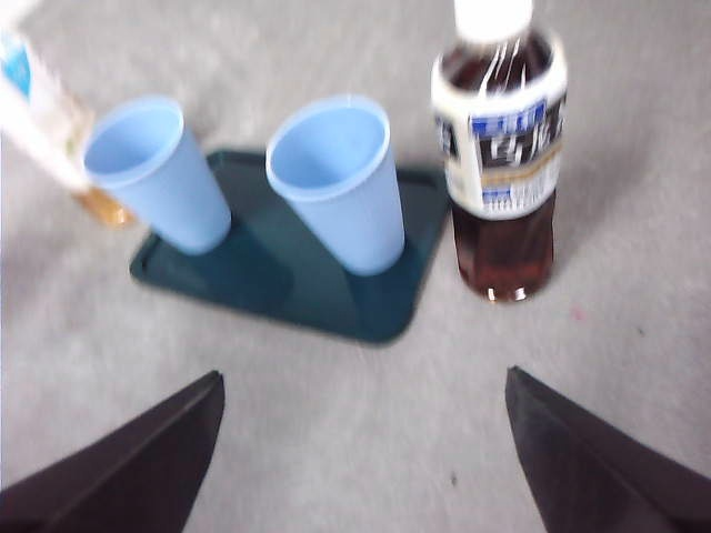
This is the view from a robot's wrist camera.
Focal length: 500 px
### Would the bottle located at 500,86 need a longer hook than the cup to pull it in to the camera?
no

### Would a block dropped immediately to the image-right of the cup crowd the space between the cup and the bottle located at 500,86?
yes

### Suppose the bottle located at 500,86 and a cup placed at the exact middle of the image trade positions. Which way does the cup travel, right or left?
right

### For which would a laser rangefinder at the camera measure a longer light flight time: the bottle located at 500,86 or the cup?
the cup

